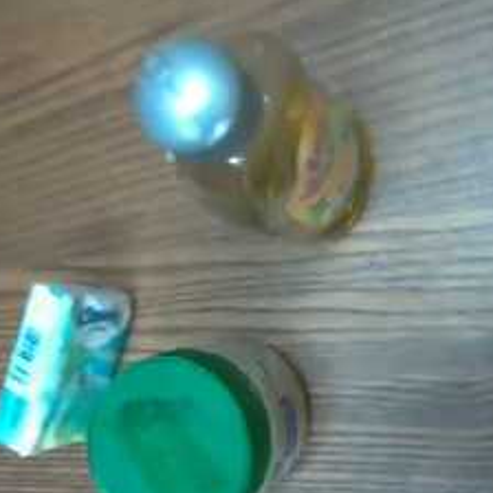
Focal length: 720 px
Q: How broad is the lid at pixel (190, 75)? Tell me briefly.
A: It measures about 3 cm.
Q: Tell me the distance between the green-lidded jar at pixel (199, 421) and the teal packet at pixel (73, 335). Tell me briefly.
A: Best guess: 9 cm.
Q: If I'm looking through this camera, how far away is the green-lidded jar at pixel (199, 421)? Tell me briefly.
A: Looks like 25 cm.
